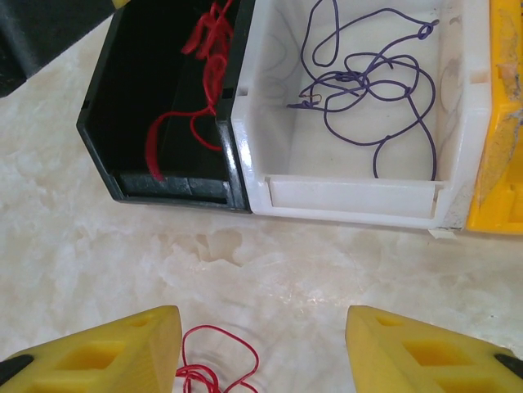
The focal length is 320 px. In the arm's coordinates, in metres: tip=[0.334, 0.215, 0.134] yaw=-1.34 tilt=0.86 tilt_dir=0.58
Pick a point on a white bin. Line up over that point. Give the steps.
White bin: pixel (352, 201)
Spot straight below the gripper: (334, 316)
Error right in the picture ≈ 0.021 m
Error up in the picture ≈ 0.061 m
Picture right, in the arm's axes = (cos(yaw), sin(yaw)) = (cos(-1.34), sin(-1.34)) = (0.229, -0.973)
Picture up, in the arm's axes = (-sin(yaw), cos(yaw)) = (0.973, 0.229)
Move = error right × picture right + error up × picture up = 0.021 × (0.229, -0.973) + 0.061 × (0.973, 0.229) = (0.064, -0.006) m
New position = tip + move = (0.334, 0.215) + (0.064, -0.006) = (0.398, 0.209) m
Length of the move = √(0.064² + (-0.006)²) = 0.064 m
Already lined up (within 0.02 m)? 0.064 ≥ 0.02, so no
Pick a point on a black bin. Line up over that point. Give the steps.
Black bin: pixel (103, 124)
Spot straight below the gripper: (334, 316)
Error right in the picture ≈ -0.144 m
Error up in the picture ≈ 0.131 m
Picture right, in the arm's axes = (cos(yaw), sin(yaw)) = (cos(-1.34), sin(-1.34)) = (0.229, -0.973)
Picture up, in the arm's axes = (-sin(yaw), cos(yaw)) = (0.973, 0.229)
Move = error right × picture right + error up × picture up = -0.144 × (0.229, -0.973) + 0.131 × (0.973, 0.229) = (0.094, 0.170) m
New position = tip + move = (0.334, 0.215) + (0.094, 0.170) = (0.428, 0.385) m
Length of the move = √(0.094² + 0.170²) = 0.194 m
Already lined up (within 0.02 m)? 0.194 ≥ 0.02, so no
